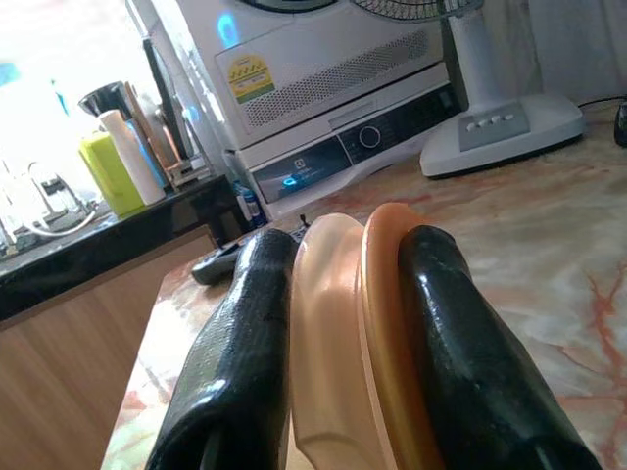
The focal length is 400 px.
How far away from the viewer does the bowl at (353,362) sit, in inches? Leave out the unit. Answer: 3.1
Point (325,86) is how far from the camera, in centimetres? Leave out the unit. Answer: 70.7
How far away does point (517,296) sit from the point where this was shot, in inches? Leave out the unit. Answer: 9.5
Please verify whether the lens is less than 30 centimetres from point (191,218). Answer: Nope
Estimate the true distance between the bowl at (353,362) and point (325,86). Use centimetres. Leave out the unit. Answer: 69.5
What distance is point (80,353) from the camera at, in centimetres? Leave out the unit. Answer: 78.8
